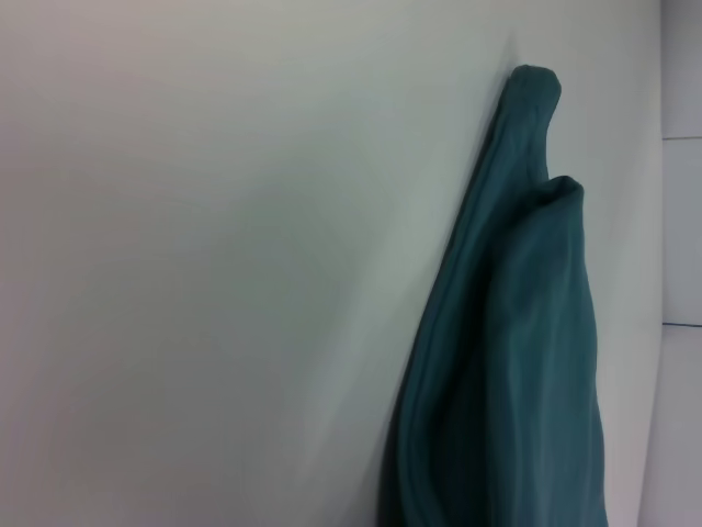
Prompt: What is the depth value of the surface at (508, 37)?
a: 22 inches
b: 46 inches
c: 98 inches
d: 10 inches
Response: d

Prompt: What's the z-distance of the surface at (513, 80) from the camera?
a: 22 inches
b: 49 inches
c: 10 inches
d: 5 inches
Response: c

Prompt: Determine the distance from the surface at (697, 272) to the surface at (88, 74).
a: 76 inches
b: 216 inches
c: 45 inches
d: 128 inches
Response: c

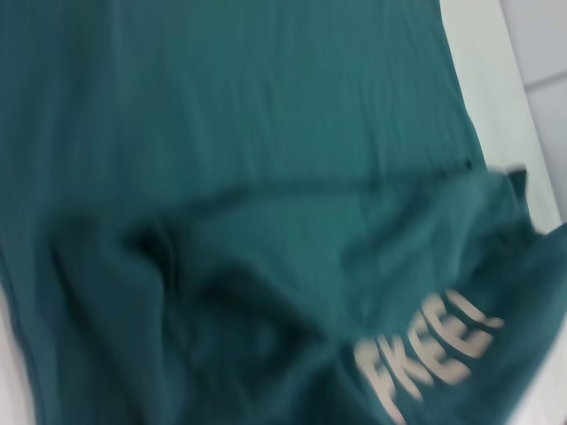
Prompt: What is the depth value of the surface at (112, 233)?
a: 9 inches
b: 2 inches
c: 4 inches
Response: a

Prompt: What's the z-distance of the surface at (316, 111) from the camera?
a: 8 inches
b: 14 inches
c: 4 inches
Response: b

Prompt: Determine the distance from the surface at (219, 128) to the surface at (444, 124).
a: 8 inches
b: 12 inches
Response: b

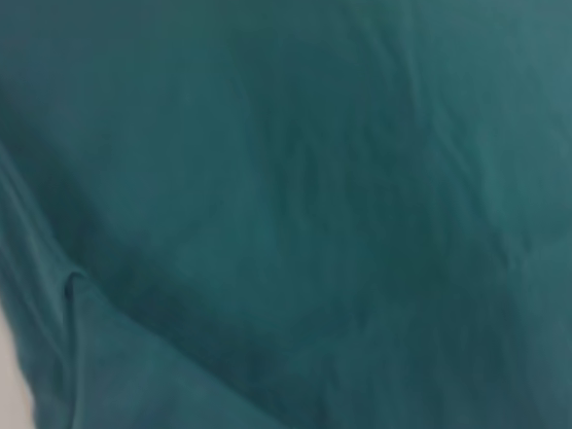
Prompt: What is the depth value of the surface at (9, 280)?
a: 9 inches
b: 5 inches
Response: a

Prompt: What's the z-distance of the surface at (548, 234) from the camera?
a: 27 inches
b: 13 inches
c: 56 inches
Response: b

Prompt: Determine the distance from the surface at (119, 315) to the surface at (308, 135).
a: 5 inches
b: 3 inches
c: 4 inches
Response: a

